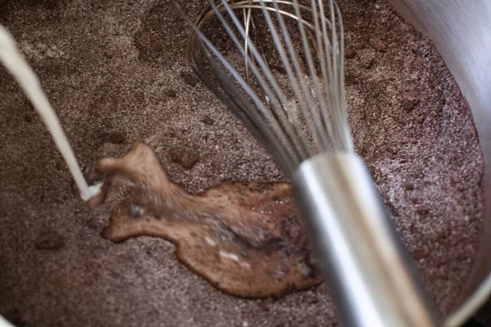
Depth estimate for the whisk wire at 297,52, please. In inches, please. 16 in
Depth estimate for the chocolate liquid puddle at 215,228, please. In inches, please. 15 in
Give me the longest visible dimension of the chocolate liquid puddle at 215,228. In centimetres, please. 10 cm
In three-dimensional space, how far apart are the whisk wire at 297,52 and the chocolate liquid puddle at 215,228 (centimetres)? 9 cm
